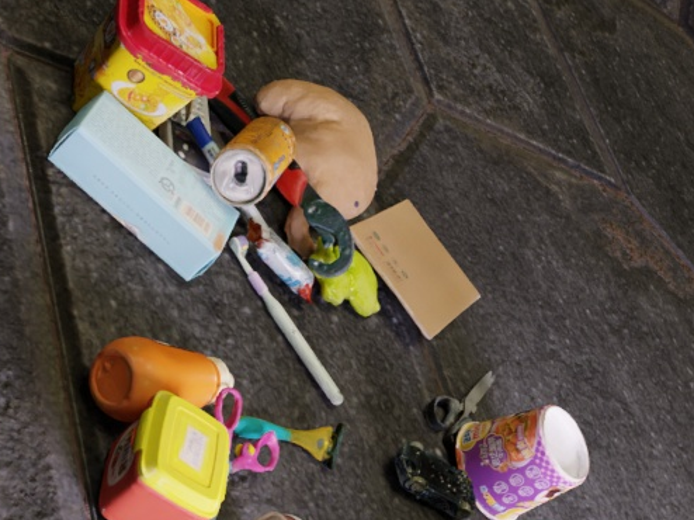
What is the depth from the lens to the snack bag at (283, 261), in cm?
126.1
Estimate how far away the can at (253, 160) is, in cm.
123.5
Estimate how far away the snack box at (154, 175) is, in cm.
116.5
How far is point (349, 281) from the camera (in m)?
1.31
